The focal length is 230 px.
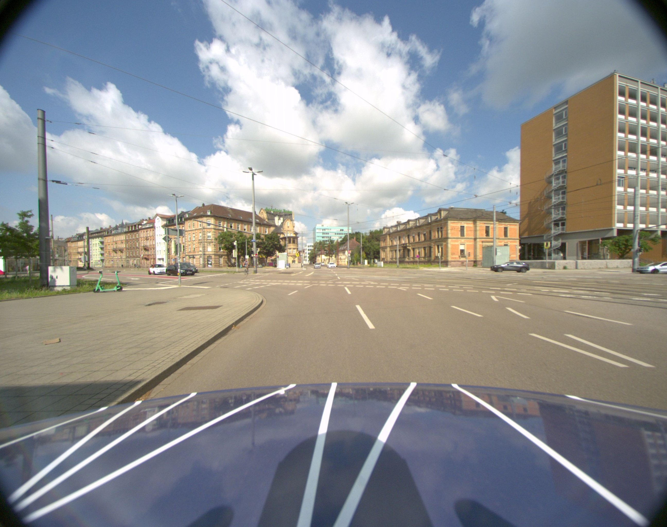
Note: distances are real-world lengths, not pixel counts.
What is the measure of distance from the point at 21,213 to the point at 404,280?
2917cm

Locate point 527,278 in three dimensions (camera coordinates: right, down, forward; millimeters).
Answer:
(16839, 1060, 20461)

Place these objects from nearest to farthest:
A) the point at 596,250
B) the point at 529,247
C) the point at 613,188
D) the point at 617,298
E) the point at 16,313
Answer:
1. the point at 16,313
2. the point at 617,298
3. the point at 613,188
4. the point at 596,250
5. the point at 529,247

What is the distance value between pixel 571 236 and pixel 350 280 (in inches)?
2465

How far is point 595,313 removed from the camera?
725cm

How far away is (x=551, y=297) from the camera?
409 inches

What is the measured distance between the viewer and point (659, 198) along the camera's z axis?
49.8 metres

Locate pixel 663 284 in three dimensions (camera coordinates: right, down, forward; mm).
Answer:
(20499, 1151, 14609)

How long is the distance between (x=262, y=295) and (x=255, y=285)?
6.20 m

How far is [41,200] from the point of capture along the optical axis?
43.1 ft

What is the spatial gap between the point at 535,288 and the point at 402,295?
8716 millimetres

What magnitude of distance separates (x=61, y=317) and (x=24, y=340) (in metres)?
2.62

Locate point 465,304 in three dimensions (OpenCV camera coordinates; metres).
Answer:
(4.84, 1.42, 8.65)

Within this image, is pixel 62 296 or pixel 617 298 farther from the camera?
pixel 62 296

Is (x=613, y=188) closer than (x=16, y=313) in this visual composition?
No

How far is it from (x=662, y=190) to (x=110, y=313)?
9213 centimetres

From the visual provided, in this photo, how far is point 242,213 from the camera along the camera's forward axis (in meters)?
79.8

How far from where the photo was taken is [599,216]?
159ft

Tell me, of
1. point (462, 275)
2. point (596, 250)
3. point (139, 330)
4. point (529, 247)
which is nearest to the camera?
point (139, 330)

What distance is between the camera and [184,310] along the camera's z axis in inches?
326

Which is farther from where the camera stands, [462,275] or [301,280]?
[462,275]

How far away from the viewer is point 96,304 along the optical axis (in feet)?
32.2

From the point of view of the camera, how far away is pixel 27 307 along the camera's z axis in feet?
30.2
